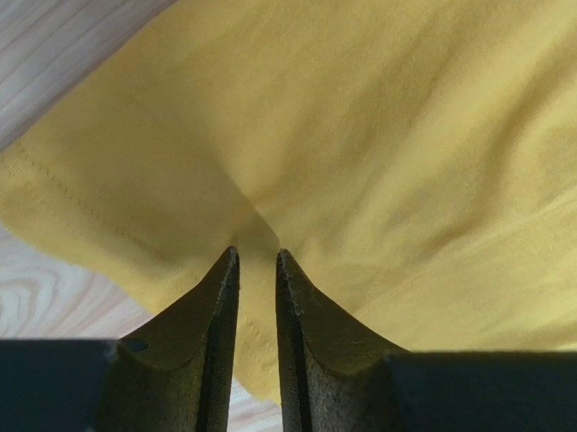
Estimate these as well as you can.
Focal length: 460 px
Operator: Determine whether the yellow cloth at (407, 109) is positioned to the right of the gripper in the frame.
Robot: yes
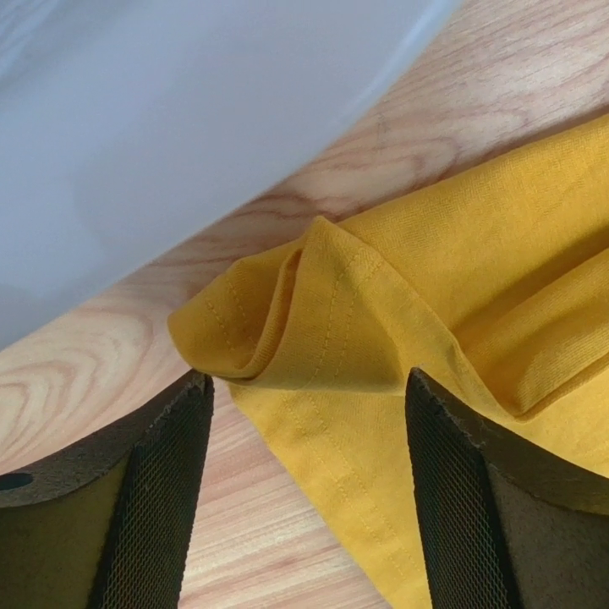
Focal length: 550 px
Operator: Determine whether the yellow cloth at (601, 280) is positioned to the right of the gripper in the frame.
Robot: yes
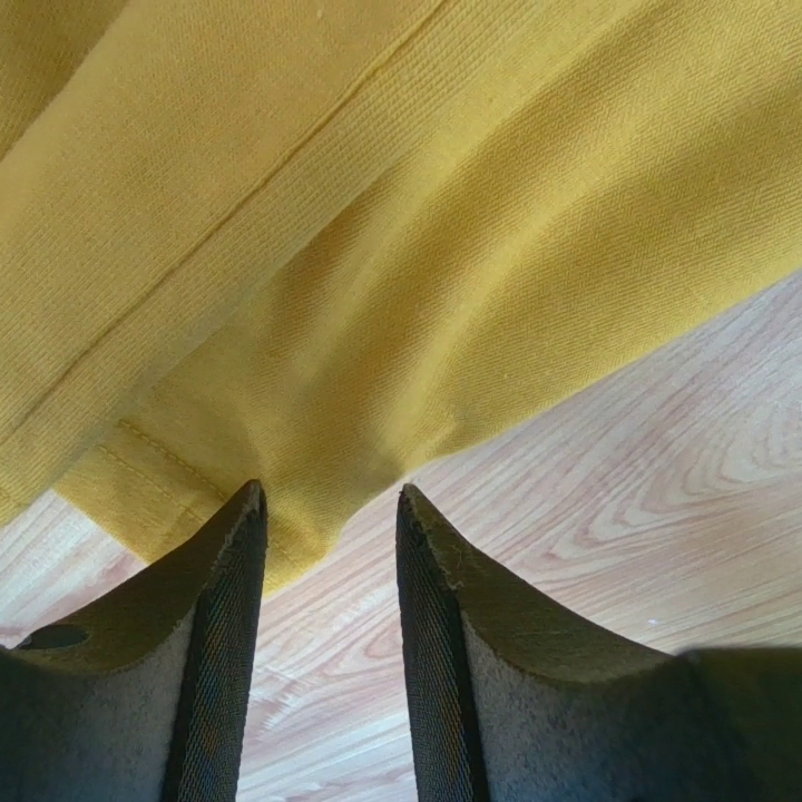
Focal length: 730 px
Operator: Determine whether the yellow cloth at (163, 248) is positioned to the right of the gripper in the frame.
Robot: no
